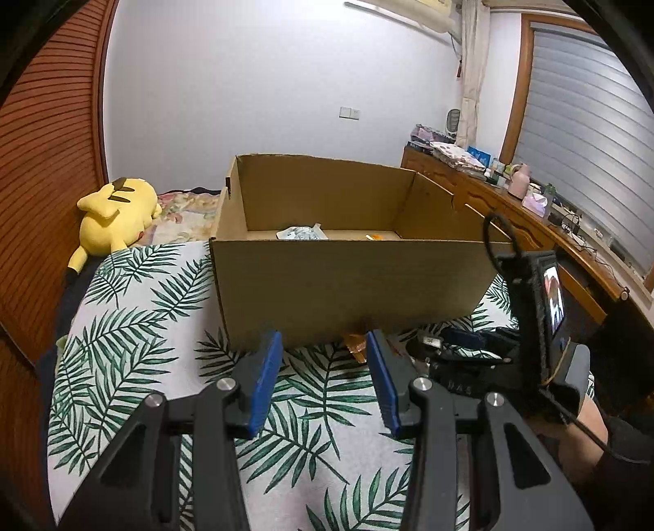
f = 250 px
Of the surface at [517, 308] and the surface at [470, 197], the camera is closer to the surface at [517, 308].
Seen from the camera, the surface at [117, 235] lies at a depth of 1.9 ft.
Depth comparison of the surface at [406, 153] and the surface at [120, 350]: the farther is the surface at [406, 153].
